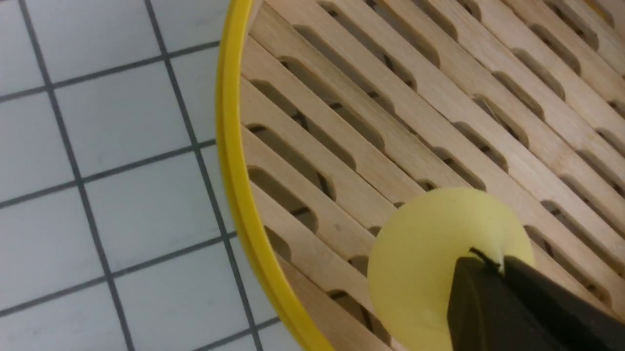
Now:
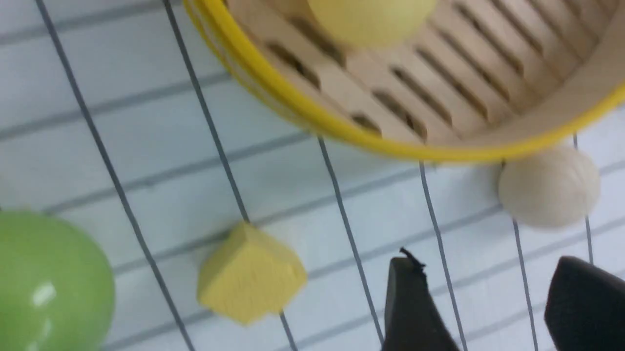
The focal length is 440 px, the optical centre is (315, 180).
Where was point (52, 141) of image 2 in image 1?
out of view
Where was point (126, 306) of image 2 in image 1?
out of view
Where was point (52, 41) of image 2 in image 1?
[110, 282]
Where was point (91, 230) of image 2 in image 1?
out of view
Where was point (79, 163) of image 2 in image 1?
out of view
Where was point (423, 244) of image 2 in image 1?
out of view
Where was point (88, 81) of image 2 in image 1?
[141, 321]
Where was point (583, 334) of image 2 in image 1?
on the gripper
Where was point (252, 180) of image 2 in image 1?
out of view
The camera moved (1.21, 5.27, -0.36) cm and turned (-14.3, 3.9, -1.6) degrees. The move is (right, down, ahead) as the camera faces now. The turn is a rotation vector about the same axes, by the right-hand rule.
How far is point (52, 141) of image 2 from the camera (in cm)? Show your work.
Same point in image 1: out of view, so can't triangulate
Depth by eye: about 19.1 cm
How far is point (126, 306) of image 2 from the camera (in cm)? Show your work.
Same point in image 1: out of view, so can't triangulate
Depth by eye: about 21.1 cm
